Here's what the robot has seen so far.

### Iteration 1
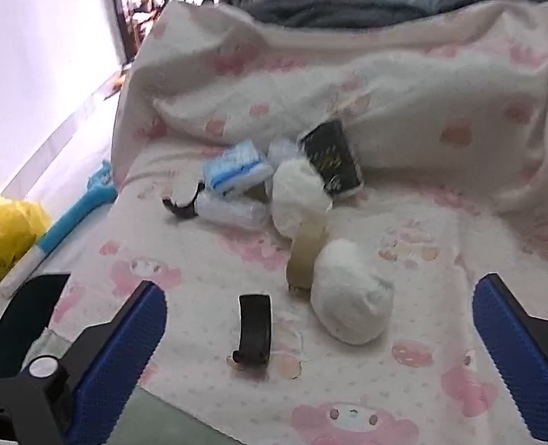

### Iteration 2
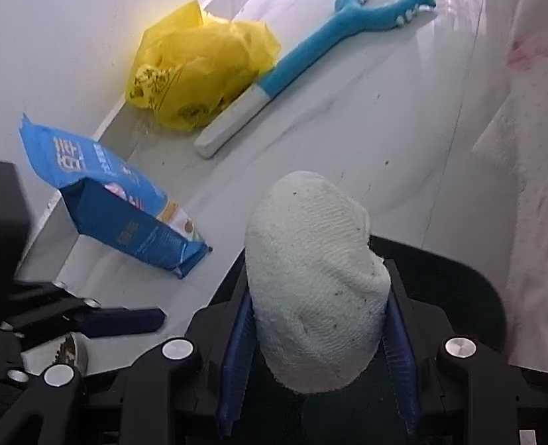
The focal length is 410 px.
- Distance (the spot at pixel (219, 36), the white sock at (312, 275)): 0.80m
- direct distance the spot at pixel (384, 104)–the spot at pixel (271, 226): 0.69m
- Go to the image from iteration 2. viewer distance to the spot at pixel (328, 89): 0.80m
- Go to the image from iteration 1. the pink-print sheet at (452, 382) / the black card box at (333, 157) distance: 0.23m
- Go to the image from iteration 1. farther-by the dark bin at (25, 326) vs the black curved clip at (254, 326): 0.32m
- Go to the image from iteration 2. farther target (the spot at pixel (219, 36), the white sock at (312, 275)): the spot at pixel (219, 36)
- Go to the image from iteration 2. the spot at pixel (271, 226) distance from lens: 0.11m
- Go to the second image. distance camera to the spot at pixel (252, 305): 0.11m
